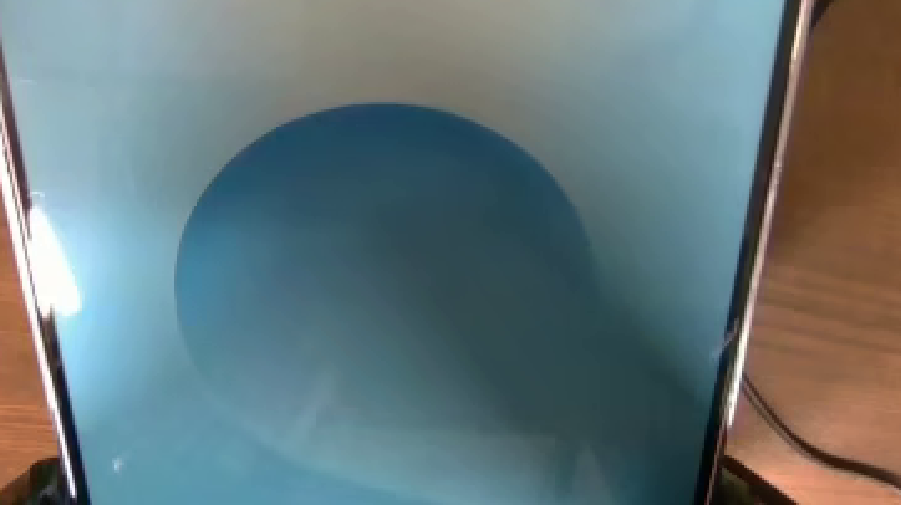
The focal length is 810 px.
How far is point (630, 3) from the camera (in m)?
0.068
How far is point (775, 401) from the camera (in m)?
0.348
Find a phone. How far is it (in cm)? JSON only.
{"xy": [387, 8], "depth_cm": 6.9}
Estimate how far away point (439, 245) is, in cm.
7.6
